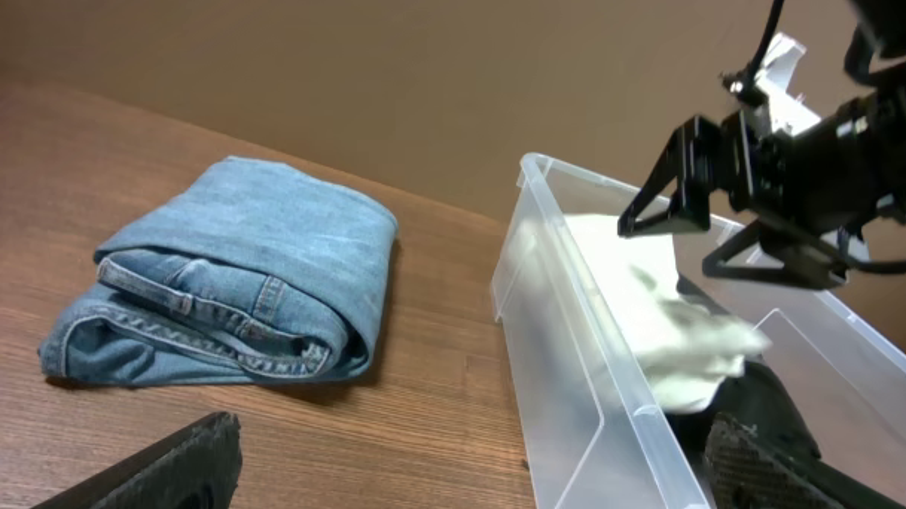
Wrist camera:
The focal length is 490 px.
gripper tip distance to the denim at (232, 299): 235 mm
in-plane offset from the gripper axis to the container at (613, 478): 61 mm to the right / 109 mm down
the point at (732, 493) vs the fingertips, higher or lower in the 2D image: lower
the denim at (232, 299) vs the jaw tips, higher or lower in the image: higher
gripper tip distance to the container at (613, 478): 149 mm
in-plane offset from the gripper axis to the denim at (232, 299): 144 mm to the left / 70 mm down
